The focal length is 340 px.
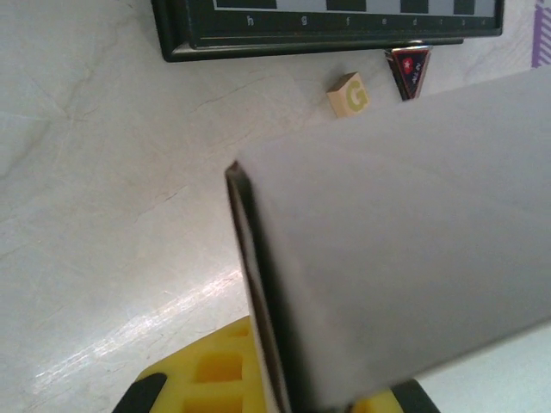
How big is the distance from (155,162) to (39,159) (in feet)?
0.20

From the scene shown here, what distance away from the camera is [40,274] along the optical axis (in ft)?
0.59

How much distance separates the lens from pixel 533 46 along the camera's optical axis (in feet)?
1.69

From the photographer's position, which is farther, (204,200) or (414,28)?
(414,28)

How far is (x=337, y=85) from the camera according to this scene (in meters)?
0.28

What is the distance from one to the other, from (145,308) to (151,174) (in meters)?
0.09

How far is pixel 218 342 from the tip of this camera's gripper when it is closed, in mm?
23

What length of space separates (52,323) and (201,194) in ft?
0.37

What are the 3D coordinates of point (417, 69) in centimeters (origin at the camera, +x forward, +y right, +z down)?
(33.5, 14.7, -13.8)

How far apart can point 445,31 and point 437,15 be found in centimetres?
1.7

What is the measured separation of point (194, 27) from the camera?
16.6 cm

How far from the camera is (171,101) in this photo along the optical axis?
207 millimetres

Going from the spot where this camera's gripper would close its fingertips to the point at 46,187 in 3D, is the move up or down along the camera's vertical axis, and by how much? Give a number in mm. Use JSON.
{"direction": "up", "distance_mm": 46}

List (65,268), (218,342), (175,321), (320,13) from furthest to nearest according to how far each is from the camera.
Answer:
(175,321)
(320,13)
(65,268)
(218,342)

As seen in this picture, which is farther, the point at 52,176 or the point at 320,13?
the point at 320,13

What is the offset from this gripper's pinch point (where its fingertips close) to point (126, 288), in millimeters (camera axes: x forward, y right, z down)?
(118, -91, 16)

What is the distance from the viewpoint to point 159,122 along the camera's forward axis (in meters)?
0.20

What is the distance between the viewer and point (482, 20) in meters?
0.33

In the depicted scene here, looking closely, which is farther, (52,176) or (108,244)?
(108,244)

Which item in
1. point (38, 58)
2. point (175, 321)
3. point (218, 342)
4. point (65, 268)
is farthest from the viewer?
point (175, 321)

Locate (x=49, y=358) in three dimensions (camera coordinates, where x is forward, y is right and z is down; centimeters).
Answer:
(19.1, -12.6, 8.6)

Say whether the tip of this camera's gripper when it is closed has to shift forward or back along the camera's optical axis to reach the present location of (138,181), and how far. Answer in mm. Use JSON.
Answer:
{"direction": "forward", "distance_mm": 111}

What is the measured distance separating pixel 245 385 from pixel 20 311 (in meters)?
0.18

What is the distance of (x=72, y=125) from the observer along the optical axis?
17.8 cm

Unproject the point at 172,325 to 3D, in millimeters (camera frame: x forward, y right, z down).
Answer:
(234, -68, 82)

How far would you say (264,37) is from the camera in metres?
0.19

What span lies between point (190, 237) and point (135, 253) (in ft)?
0.12
